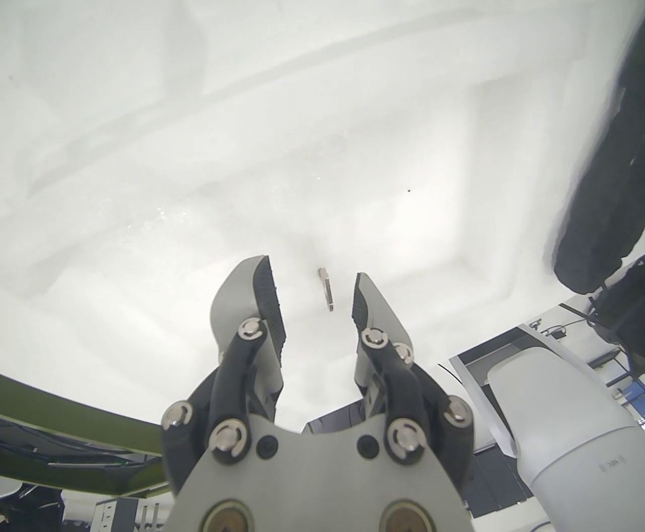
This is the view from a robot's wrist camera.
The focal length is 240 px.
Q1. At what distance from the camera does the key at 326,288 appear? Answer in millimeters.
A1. It's about 162 millimeters away.

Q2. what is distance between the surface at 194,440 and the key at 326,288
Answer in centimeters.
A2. Roughly 11.3 centimeters.

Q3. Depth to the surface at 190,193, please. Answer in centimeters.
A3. The depth is 11.4 centimeters.

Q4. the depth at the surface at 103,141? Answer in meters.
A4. 0.097 meters.

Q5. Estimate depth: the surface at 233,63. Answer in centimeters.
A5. It's 9.3 centimeters away.

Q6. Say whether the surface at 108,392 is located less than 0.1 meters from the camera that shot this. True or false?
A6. False.

